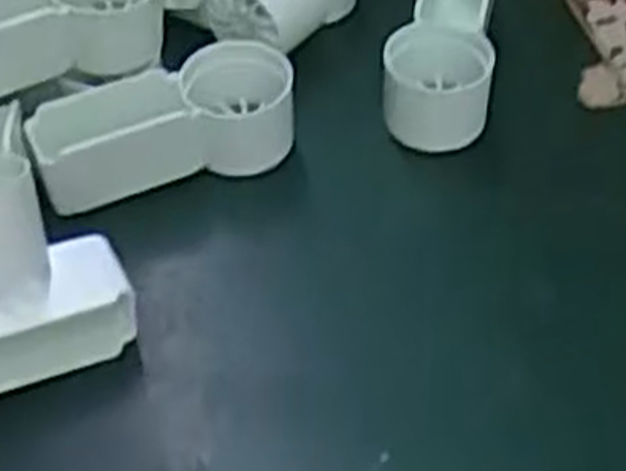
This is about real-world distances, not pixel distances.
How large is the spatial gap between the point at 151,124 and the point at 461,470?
0.522 ft

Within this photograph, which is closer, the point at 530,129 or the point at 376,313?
the point at 376,313

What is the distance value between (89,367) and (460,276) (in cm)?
12.7

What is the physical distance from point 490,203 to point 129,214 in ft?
0.432

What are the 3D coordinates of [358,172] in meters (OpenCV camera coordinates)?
(0.017, -0.024, 0.451)

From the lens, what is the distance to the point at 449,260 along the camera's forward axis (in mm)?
417

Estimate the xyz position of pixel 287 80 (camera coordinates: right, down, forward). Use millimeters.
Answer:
(-9, -56, 436)

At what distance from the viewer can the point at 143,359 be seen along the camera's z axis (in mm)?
398

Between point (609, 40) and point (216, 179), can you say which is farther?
point (609, 40)

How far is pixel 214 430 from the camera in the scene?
0.376 meters

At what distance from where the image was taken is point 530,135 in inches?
18.46

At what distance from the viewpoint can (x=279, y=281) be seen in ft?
1.380

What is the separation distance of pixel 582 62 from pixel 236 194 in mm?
156

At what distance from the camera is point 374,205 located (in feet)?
1.446

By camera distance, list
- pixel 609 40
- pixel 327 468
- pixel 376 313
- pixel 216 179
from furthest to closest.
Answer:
pixel 609 40
pixel 216 179
pixel 376 313
pixel 327 468

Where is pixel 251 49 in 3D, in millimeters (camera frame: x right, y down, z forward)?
(-23, -69, 445)

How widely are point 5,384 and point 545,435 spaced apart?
6.62 inches

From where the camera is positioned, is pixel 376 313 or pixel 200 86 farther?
pixel 200 86

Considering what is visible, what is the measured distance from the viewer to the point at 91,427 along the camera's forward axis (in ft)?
1.254

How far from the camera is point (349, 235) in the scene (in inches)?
17.08

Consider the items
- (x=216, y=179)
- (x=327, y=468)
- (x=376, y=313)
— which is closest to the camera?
(x=327, y=468)

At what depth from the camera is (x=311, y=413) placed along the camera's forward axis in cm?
37.7

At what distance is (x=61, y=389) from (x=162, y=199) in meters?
0.085
